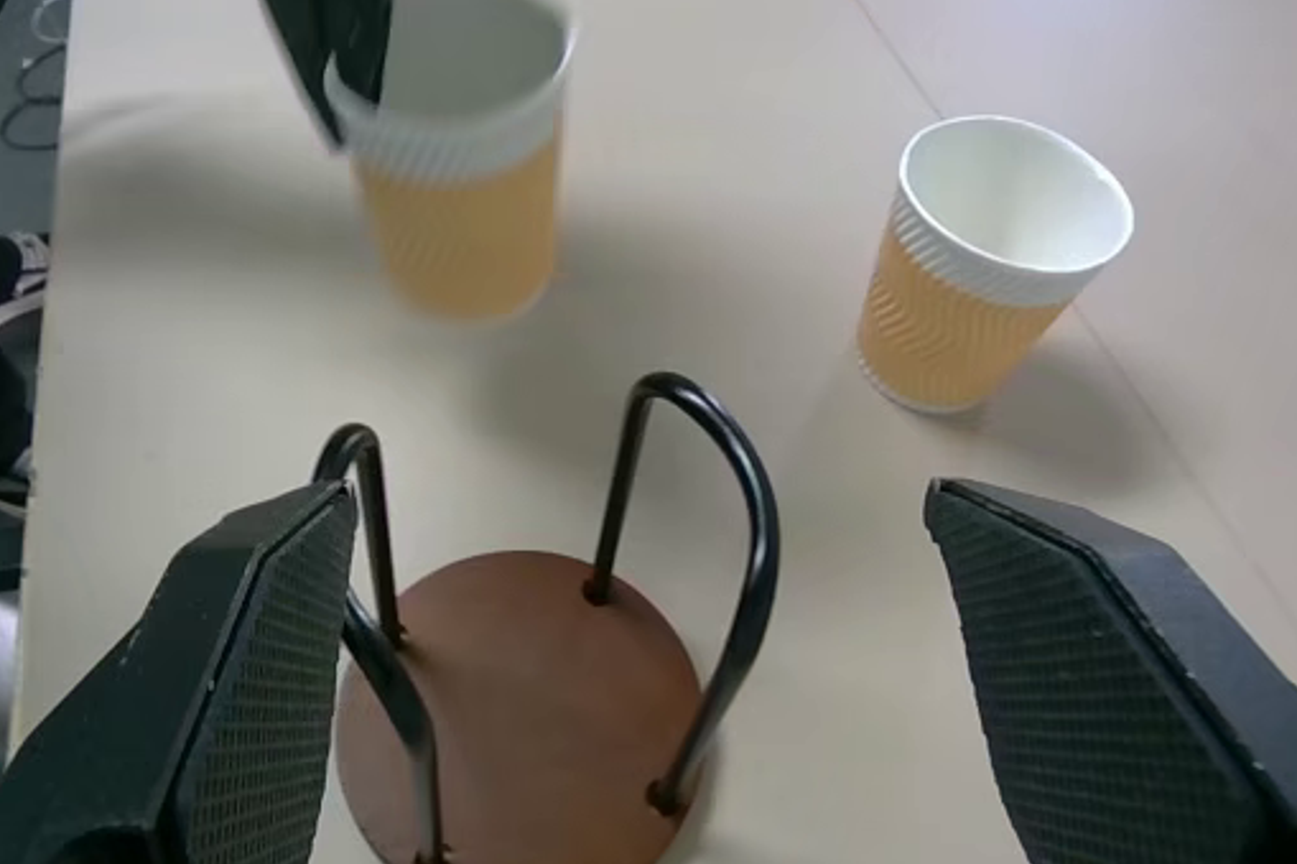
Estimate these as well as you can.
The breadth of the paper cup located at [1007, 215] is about 65 millimeters.
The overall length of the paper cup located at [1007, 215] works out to 101 millimeters.
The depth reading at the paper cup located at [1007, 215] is 351 millimeters.
